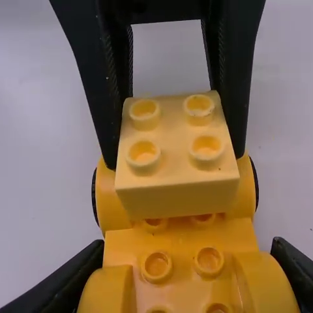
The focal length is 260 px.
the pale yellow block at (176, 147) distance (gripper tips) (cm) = 4
